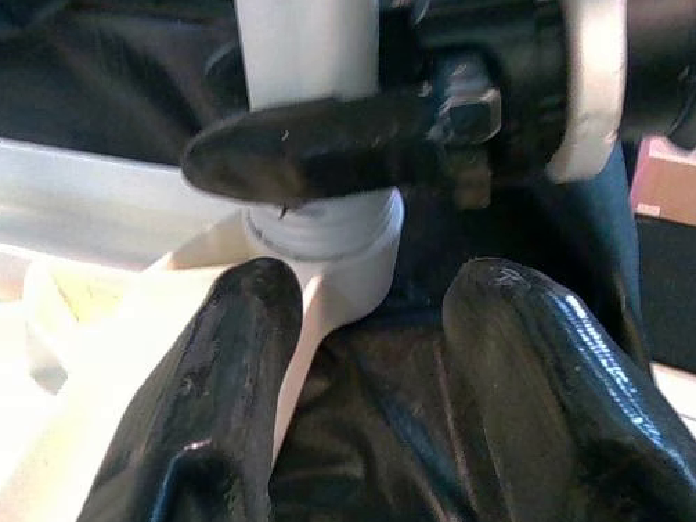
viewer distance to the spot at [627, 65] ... 130 millimeters
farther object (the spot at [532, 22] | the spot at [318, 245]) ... the spot at [318, 245]
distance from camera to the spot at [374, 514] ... 153 millimeters
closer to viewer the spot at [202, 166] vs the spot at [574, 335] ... the spot at [574, 335]
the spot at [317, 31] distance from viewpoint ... 135 millimeters
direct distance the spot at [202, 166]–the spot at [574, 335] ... 102 millimeters
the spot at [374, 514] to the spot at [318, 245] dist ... 78 millimeters
